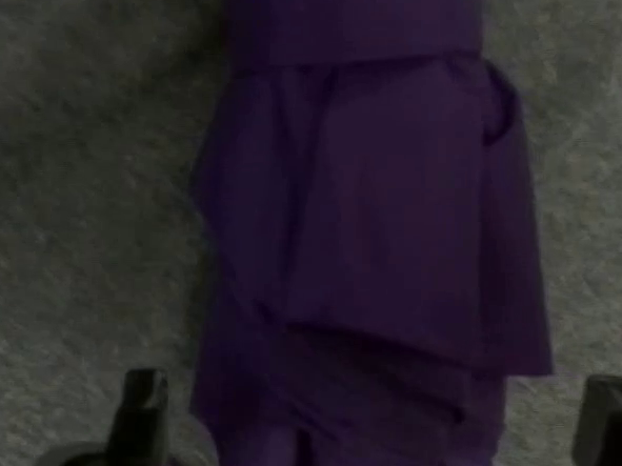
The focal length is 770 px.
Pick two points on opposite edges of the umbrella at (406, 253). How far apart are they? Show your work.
Actual size ~ 6.2 cm
Endpoints: (216, 253), (538, 253)
Size in the image = 538 - 216 = 322 px
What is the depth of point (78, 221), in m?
0.174
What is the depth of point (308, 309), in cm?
12.5
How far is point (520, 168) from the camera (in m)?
0.144
